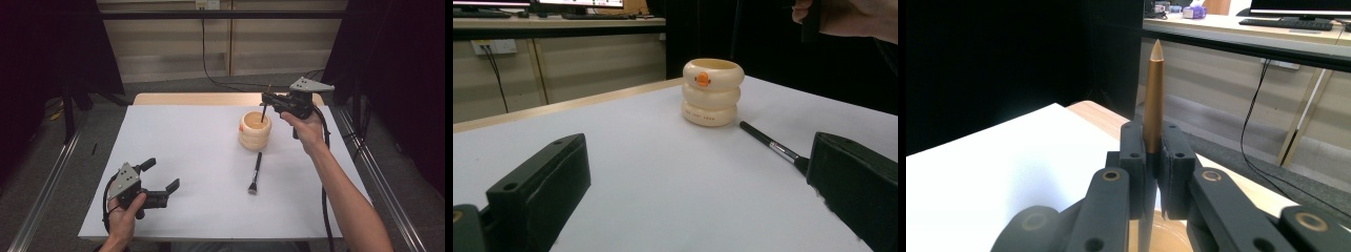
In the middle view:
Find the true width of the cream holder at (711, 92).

0.096 m

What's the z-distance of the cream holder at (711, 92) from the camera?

0.360 m

